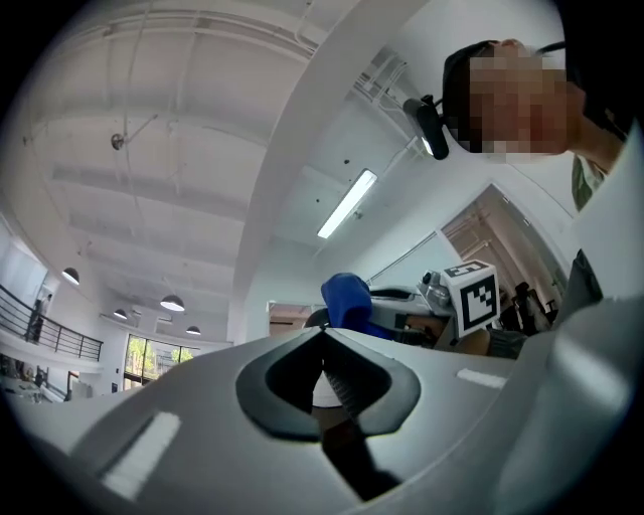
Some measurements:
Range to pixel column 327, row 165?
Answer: 2.20m, roughly.
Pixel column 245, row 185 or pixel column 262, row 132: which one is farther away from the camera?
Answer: Pixel column 245, row 185 lies farther out.
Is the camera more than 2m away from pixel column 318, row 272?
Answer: Yes.
